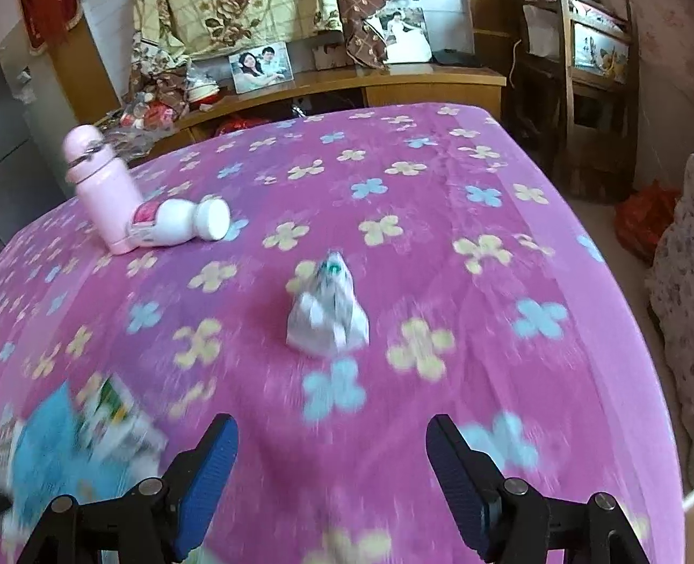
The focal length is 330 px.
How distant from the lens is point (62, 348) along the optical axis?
0.801 ft

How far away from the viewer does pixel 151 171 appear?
569mm

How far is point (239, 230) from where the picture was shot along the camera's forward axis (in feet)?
1.027

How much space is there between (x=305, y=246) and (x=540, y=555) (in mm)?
259

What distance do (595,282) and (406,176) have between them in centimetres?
21.4

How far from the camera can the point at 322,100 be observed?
1.283 m

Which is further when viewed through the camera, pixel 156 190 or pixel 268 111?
pixel 268 111

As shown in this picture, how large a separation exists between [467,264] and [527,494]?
0.619ft

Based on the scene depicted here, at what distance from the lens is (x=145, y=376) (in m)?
0.202

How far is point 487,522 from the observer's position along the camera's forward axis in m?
0.057

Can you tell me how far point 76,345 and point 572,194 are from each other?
144.9 cm

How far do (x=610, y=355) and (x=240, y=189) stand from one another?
1.325ft

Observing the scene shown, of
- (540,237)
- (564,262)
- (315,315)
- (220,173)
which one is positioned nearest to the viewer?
(315,315)

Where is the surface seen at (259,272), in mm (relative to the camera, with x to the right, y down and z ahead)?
(-70, -9, 261)

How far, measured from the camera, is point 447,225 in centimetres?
26.8

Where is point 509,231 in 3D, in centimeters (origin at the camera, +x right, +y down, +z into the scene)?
(13.7, -4.6, 25.5)

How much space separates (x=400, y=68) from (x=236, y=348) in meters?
1.355

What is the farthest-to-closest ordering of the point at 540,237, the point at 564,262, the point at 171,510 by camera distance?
the point at 540,237 > the point at 564,262 > the point at 171,510

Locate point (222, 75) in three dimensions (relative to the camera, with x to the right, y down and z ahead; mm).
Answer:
(-535, -974, 1228)

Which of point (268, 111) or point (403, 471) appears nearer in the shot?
point (403, 471)

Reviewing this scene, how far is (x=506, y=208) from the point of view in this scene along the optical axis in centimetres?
28.0

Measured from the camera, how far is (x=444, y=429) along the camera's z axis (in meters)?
0.094

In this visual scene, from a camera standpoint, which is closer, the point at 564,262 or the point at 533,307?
the point at 533,307
